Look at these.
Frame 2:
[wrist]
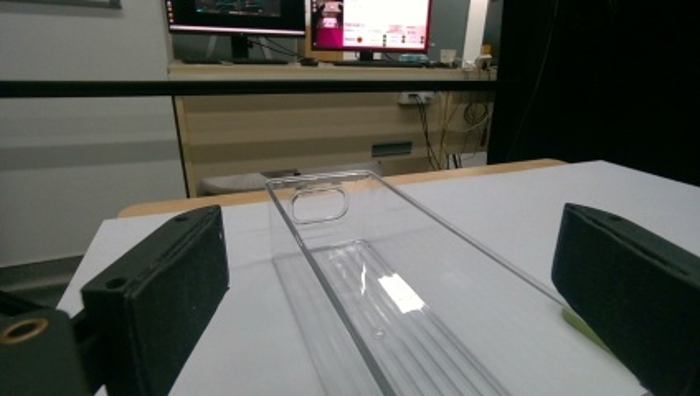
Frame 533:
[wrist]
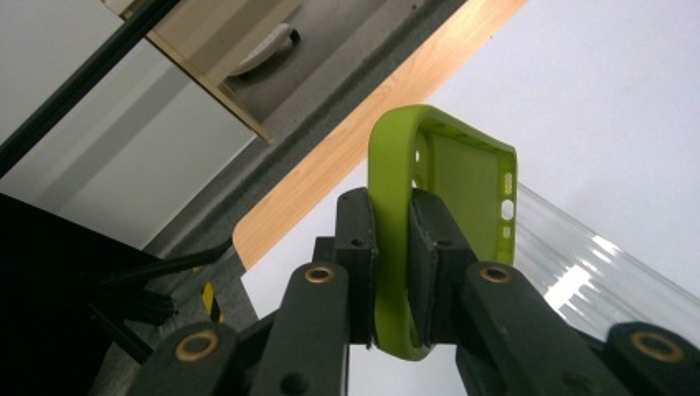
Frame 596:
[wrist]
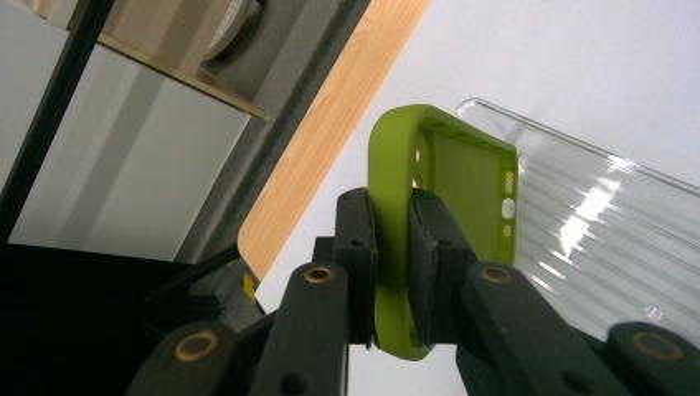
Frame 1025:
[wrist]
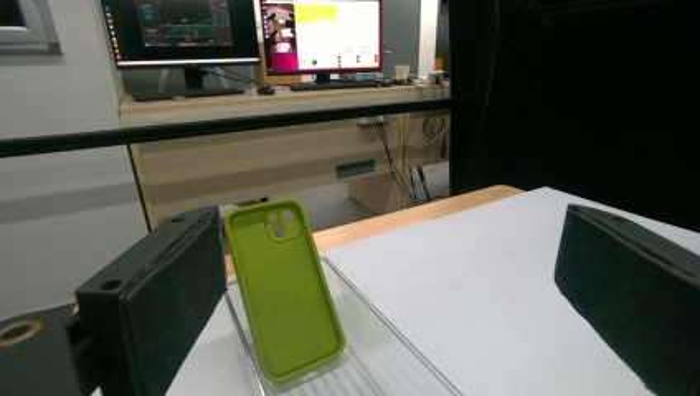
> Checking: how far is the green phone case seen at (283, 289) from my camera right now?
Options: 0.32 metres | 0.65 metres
0.32 metres
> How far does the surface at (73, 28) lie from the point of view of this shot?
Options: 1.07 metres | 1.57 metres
1.07 metres
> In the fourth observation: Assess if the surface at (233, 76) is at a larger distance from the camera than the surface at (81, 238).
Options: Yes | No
Yes
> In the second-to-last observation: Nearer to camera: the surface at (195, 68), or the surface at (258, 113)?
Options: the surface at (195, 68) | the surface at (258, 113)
the surface at (195, 68)
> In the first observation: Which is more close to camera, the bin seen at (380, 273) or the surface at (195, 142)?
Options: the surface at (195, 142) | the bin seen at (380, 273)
the bin seen at (380, 273)
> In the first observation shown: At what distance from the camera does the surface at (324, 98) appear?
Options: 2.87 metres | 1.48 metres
1.48 metres
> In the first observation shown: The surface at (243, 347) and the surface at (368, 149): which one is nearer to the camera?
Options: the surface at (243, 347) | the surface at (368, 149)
the surface at (243, 347)
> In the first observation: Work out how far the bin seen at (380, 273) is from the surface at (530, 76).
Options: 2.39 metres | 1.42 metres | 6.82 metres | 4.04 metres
1.42 metres
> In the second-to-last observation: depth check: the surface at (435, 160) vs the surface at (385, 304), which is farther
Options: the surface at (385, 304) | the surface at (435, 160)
the surface at (435, 160)
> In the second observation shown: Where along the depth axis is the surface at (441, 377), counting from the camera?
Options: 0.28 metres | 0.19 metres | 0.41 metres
0.28 metres
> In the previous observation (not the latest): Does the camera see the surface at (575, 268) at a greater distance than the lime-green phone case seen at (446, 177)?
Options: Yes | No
Yes
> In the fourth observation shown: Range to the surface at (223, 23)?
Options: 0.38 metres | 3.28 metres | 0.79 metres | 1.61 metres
1.61 metres
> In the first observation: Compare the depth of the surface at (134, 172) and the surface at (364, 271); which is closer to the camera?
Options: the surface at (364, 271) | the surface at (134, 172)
the surface at (364, 271)
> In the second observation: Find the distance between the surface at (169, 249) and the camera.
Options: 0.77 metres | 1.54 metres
1.54 metres
